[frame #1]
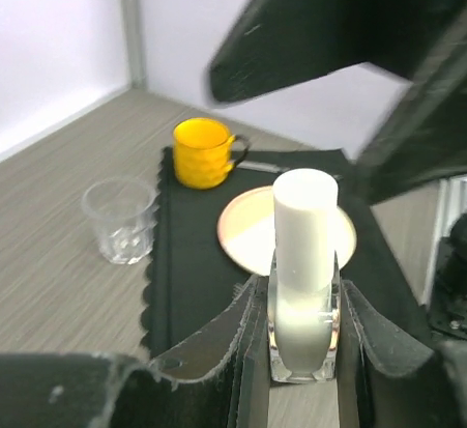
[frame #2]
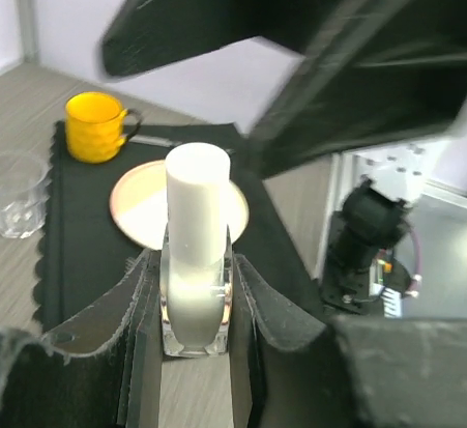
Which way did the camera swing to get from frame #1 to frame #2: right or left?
right
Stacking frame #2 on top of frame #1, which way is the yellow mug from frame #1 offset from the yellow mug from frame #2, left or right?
right
